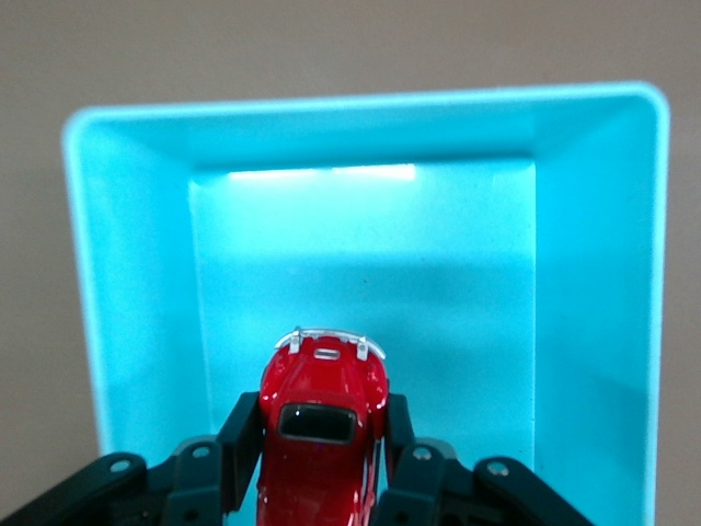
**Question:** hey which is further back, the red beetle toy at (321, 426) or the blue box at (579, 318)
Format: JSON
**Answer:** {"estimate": "blue box"}

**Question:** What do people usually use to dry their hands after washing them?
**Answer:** A towel

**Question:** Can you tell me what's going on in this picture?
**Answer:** A black gripper is holding a shiny red toy car over a light blue plastic bin. The bin looks empty and sits on a plain brownish-grey surface.

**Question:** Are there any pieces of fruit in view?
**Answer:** No, there isn't any fruit in view.

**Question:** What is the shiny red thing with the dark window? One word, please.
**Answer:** Car

